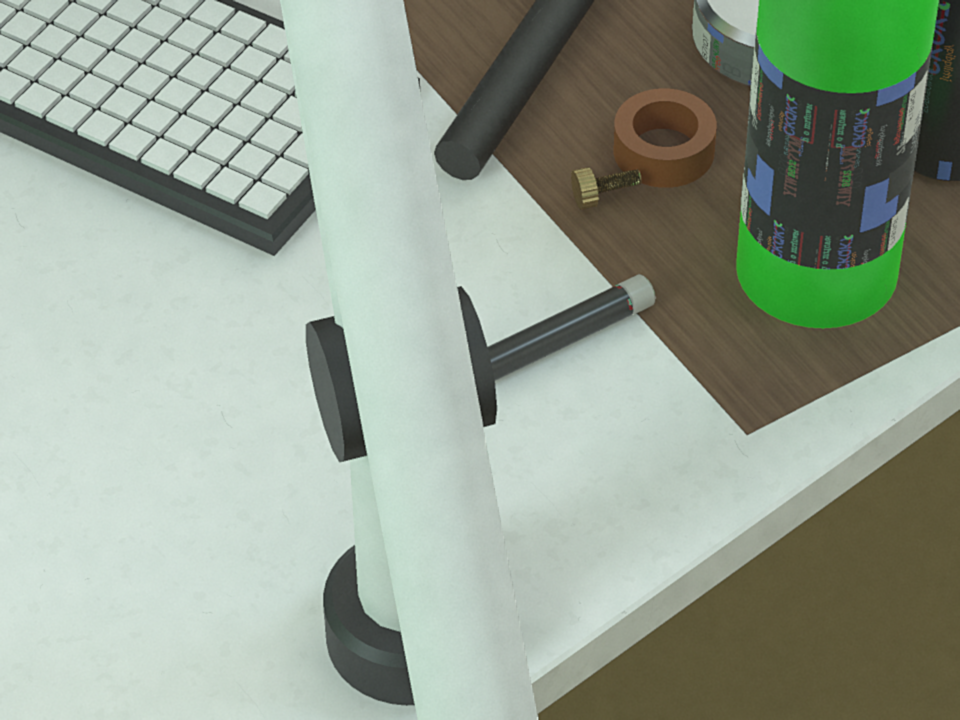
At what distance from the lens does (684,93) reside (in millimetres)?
1429

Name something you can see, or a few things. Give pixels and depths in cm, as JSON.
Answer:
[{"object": "bolt", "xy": [594, 186], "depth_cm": 139.2}]

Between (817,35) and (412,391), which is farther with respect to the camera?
(817,35)

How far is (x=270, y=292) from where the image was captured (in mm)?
1371

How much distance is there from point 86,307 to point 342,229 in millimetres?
372

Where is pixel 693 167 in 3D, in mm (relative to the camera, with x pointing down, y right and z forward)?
(-93, 103, 1408)

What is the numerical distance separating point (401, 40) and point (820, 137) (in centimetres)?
29.7

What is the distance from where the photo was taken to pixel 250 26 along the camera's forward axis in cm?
146.7

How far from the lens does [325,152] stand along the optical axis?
1.02m

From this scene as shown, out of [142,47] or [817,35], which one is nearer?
[817,35]

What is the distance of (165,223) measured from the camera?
1401 mm

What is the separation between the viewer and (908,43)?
1229 millimetres

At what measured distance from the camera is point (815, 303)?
134.1 cm

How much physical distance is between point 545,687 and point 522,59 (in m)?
0.35

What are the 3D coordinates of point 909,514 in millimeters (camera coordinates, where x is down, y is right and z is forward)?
(110, 306, 2082)

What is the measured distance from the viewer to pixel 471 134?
140.3cm

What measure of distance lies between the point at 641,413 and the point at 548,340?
54 mm

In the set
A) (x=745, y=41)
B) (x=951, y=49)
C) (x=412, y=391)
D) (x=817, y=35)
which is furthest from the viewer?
(x=745, y=41)
